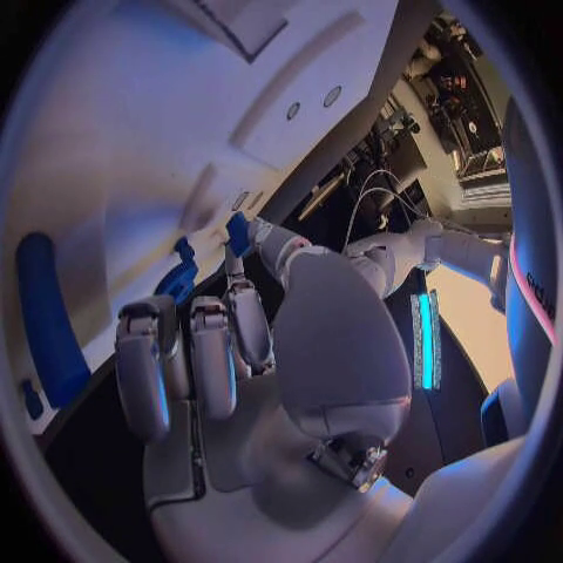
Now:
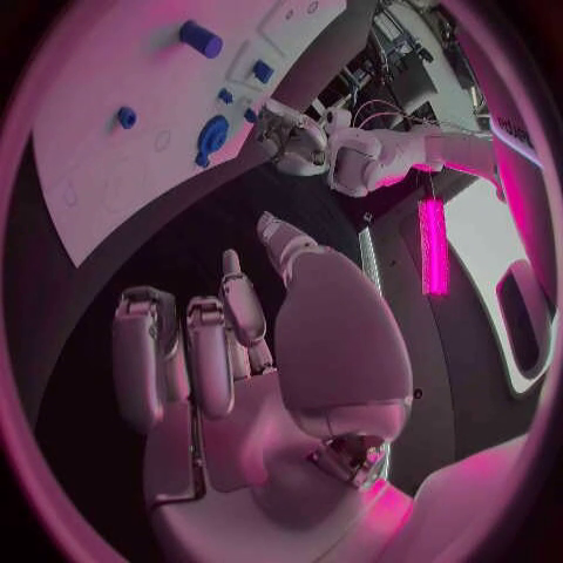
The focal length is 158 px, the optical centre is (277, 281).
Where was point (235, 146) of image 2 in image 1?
[212, 266]
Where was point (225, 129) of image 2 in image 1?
[191, 278]
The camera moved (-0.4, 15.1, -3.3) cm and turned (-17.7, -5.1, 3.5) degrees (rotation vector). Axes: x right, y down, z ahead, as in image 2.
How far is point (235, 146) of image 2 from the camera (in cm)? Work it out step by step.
Match in image 1: (212, 266)
Lens distortion: too large to triangulate
Estimated depth: about 31.2 cm
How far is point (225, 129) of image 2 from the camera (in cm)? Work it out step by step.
Match in image 1: (191, 278)
Lens distortion: too large to triangulate
Estimated depth: about 20.9 cm
